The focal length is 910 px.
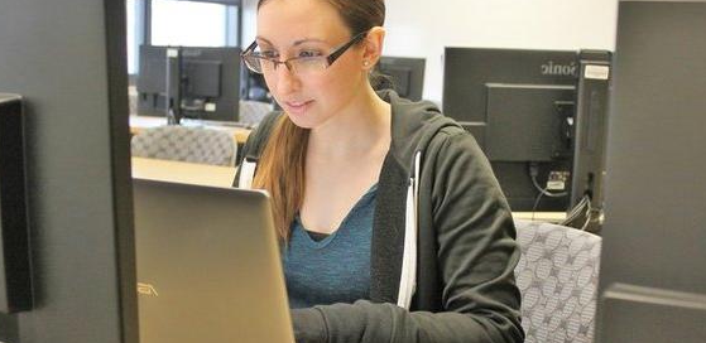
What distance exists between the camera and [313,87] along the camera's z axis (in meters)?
1.31

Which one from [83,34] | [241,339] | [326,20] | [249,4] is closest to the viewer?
[83,34]

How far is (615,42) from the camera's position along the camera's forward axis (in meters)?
0.50

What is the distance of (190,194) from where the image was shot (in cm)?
78

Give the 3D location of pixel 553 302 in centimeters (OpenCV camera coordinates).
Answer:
(33, 22, 153)

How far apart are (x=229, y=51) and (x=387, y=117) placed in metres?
3.50

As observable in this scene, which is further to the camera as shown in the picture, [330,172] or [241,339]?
[330,172]

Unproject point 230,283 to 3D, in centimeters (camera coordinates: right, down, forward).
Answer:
(-11, 10, 80)

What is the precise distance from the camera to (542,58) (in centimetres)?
273

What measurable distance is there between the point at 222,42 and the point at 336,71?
271 inches

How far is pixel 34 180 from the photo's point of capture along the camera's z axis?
70 centimetres

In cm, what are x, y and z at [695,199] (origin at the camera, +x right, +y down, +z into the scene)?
(18, 2, 50)

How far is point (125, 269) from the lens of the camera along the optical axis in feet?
2.22

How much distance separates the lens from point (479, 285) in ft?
4.01

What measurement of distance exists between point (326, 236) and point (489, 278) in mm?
271

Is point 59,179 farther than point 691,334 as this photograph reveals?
Yes

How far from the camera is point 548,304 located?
60.4 inches

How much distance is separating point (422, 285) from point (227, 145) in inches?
88.5

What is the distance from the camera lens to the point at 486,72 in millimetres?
2716

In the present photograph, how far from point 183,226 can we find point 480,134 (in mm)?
2001

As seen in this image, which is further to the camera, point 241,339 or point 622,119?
point 241,339

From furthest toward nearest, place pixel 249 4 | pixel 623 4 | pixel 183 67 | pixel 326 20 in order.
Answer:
pixel 249 4 → pixel 183 67 → pixel 326 20 → pixel 623 4

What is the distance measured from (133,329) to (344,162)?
0.78 metres
